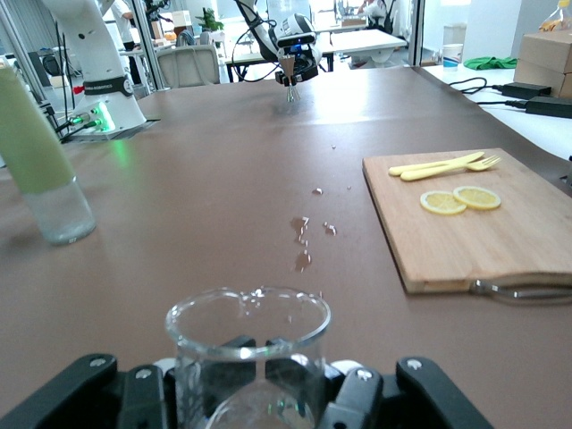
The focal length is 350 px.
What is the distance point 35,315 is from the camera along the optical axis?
37.5 cm

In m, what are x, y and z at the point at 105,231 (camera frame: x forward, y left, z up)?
(0.521, 0.278, -0.023)

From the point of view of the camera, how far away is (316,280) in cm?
38.0

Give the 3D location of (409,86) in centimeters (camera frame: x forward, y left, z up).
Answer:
(115.9, -40.9, 43.7)

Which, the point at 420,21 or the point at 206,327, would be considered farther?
the point at 420,21

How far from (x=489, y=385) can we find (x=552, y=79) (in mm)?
937

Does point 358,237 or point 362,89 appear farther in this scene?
point 362,89

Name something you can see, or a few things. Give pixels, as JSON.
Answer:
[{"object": "seemingly empty beaker", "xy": [248, 344]}]

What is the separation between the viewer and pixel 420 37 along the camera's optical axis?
1.428 meters

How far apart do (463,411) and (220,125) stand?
3.166 ft

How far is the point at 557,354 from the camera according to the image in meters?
0.274

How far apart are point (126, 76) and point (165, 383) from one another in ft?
3.502

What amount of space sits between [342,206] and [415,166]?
139mm

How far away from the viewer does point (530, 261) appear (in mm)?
344

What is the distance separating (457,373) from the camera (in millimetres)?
269

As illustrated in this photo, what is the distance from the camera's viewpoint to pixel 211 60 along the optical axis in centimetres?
249.3

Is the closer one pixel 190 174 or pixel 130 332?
pixel 130 332

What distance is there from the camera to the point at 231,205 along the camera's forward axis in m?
0.552
